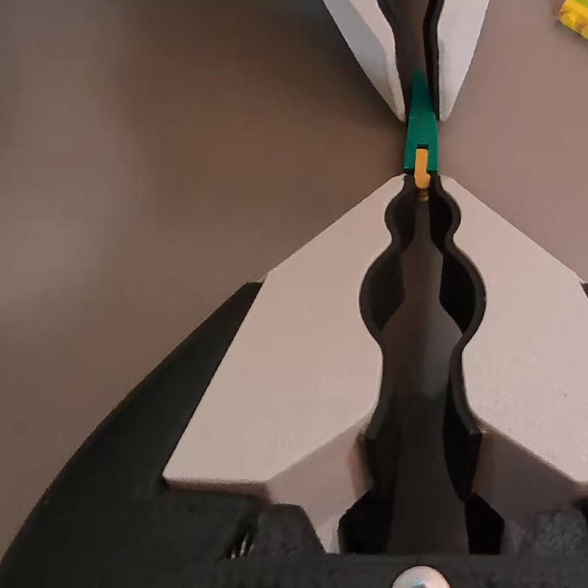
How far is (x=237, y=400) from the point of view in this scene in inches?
3.20

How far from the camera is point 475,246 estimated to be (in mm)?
99

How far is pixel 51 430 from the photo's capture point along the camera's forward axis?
15.3 centimetres

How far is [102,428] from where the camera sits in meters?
0.082

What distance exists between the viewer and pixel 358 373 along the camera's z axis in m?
0.081

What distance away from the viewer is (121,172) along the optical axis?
164 mm

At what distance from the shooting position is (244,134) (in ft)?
0.529

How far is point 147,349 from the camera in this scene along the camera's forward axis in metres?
0.154

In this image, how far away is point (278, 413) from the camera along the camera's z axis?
0.256 feet
